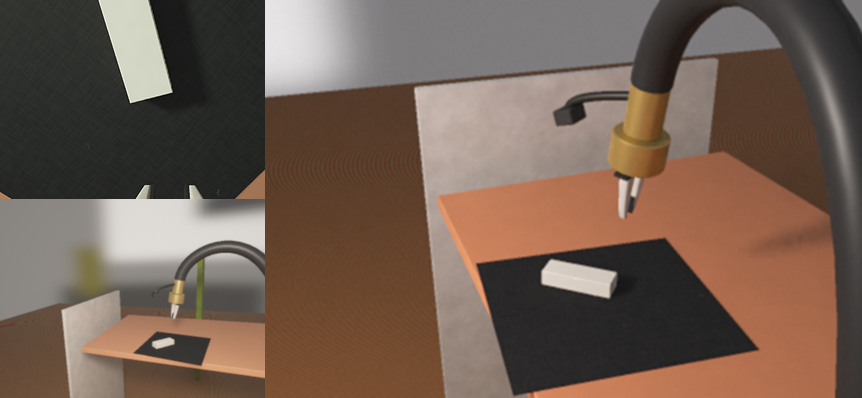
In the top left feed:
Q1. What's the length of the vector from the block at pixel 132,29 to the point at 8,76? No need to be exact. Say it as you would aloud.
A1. One hundred thirty-two millimetres.

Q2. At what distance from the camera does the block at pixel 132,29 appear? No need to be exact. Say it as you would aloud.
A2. Two hundred thirty-eight millimetres.

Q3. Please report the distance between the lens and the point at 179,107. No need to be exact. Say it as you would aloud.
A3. Two hundred eighty-six millimetres.

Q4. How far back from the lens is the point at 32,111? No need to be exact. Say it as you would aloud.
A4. Three hundred millimetres.

